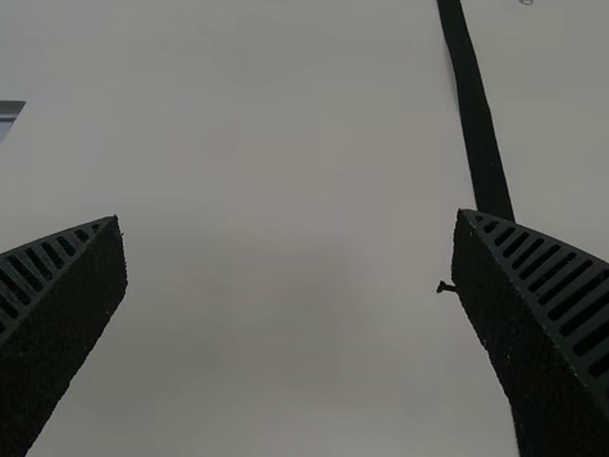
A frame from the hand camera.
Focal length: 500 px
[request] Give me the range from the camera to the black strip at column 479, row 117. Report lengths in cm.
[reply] 39.0 cm
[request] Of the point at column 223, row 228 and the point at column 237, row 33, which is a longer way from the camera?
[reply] the point at column 237, row 33
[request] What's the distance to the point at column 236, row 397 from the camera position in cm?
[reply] 26.4 cm
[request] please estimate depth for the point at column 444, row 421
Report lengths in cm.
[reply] 25.4 cm
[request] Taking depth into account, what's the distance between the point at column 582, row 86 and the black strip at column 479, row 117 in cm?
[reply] 10.5 cm
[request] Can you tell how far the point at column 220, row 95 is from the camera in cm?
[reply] 41.4 cm
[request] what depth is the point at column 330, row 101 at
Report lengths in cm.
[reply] 40.6 cm
